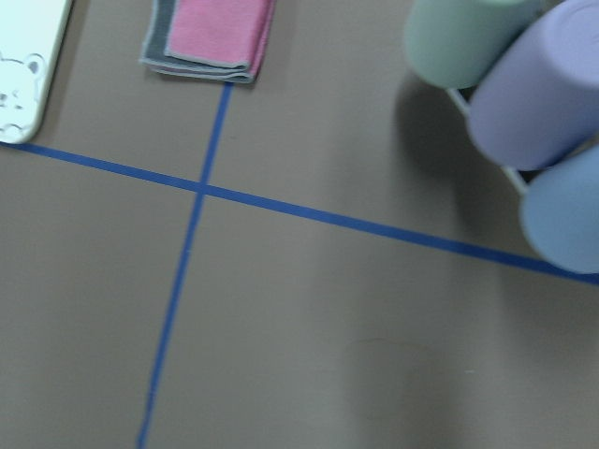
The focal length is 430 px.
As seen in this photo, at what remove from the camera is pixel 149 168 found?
0.453 metres

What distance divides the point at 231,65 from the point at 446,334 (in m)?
0.317

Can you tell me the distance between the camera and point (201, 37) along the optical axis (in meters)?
0.434

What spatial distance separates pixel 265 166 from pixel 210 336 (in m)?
0.172

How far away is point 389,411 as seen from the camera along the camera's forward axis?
0.366 m

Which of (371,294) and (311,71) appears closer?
(371,294)

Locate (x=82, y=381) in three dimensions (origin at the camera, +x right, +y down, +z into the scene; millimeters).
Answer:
(-228, 166, 452)

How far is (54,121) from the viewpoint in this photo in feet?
1.621

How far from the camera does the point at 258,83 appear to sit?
1.401ft

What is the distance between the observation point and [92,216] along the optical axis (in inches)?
18.41

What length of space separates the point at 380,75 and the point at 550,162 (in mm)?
176

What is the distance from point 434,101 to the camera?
378 millimetres

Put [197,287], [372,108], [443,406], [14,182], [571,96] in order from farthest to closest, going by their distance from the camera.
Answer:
1. [14,182]
2. [197,287]
3. [372,108]
4. [443,406]
5. [571,96]

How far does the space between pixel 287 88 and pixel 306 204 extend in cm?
11.6

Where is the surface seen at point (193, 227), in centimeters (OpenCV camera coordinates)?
(-10.7, 0.5, 43.2)

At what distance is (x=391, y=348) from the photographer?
0.370 meters

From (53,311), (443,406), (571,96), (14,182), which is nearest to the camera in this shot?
(571,96)

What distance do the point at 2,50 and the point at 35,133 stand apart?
0.122m

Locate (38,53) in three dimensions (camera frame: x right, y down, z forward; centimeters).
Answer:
(-30.8, -20.0, 50.7)

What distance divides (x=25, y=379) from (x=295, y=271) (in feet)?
1.089

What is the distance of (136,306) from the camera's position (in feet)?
1.451

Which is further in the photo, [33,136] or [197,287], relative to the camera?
[33,136]

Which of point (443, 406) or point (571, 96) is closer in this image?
point (571, 96)
